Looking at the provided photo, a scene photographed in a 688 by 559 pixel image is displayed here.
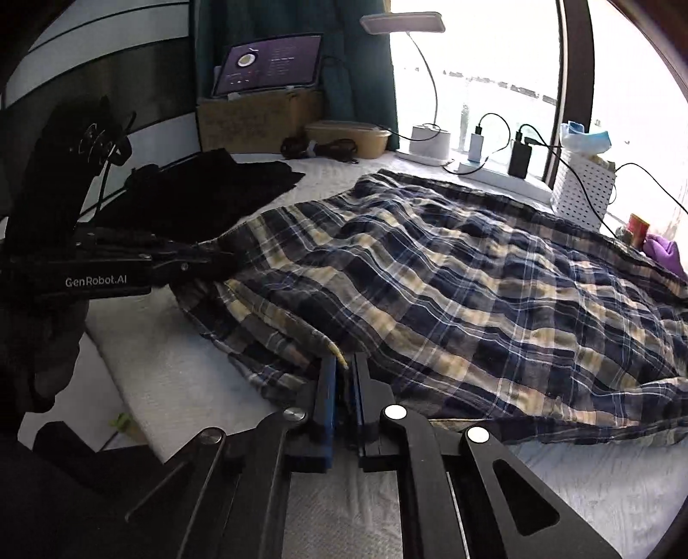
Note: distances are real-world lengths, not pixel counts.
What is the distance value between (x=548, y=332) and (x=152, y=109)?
2.666 ft

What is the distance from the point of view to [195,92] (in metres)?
0.46

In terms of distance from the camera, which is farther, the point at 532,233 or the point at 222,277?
the point at 532,233

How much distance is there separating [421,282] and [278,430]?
0.13 m

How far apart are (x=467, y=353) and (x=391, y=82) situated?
0.52 meters

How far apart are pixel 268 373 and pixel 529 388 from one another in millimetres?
139

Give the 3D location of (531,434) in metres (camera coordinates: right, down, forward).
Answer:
(0.096, 0.071, 0.094)

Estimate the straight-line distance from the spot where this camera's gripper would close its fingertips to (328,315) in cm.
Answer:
2.9

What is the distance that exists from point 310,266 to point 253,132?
463 millimetres

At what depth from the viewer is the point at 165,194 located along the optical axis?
1.016 feet

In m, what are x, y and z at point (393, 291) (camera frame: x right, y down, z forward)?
(0.031, -0.002, 0.157)

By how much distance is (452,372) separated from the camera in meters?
0.12

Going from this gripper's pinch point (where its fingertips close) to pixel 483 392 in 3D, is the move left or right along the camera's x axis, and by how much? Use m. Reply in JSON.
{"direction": "right", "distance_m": 0.068}

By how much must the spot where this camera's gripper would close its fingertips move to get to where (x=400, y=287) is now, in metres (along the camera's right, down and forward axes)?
(0.036, -0.041, 0.032)

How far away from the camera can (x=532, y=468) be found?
0.09 m

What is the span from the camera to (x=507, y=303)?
0.15 meters

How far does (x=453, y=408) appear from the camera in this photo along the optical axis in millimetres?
107

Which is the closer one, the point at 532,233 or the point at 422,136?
the point at 532,233

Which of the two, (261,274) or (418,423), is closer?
(418,423)

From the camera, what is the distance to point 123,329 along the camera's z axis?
0.511 feet

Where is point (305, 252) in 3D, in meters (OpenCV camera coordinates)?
(-0.026, -0.032, 0.193)

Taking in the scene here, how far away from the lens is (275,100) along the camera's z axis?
399mm

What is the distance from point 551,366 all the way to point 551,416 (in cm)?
3.1

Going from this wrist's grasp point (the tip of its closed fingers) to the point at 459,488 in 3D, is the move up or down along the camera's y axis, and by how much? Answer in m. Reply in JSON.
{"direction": "down", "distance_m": 0.020}

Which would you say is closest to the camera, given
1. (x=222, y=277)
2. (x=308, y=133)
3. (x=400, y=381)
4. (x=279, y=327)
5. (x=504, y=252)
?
(x=400, y=381)

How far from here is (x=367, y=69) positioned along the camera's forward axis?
392 mm

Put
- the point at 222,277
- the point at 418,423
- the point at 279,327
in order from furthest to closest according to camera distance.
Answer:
the point at 222,277 > the point at 279,327 > the point at 418,423
